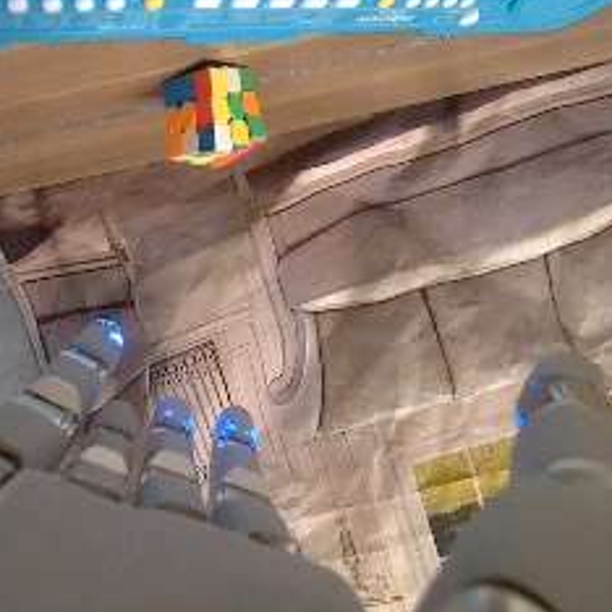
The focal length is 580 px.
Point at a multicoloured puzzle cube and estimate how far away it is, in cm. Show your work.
Location: (213, 108)
Endpoints: (169, 126), (258, 105)
Size in the image = sqrt((258 - 169)**2 + (126 - 105)**2) = 91 px
Real size ~ 7.3 cm
Depth = focal length * real size / size in the image = 580 * 7.3 / 91 = 46.5 cm
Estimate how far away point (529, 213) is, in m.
0.79
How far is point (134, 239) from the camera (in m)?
0.78
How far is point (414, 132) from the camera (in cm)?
76.8
